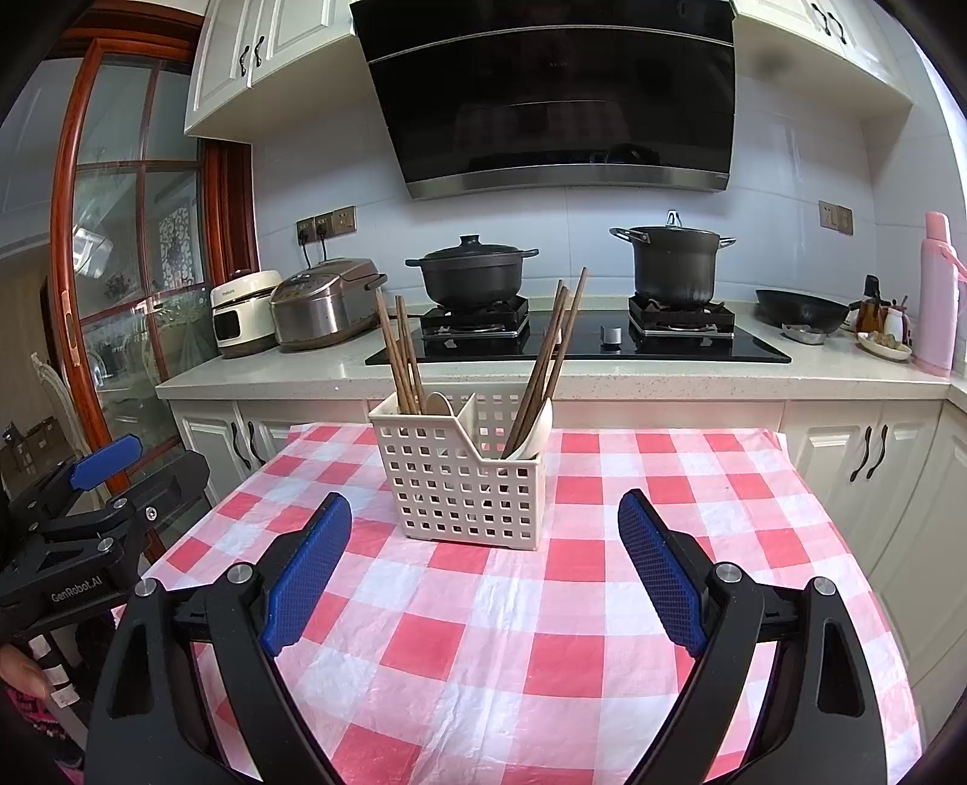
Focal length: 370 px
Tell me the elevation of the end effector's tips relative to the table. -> approx. 7.4 inches
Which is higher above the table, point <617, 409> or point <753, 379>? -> point <753, 379>
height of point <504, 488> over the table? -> approx. 3.0 inches
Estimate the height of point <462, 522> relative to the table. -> approx. 1.3 inches
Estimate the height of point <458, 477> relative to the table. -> approx. 3.5 inches
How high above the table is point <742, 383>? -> approx. 3.3 inches
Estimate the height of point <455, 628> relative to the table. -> approx. 0.0 inches
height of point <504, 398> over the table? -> approx. 5.2 inches
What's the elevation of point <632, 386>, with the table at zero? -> approx. 3.0 inches
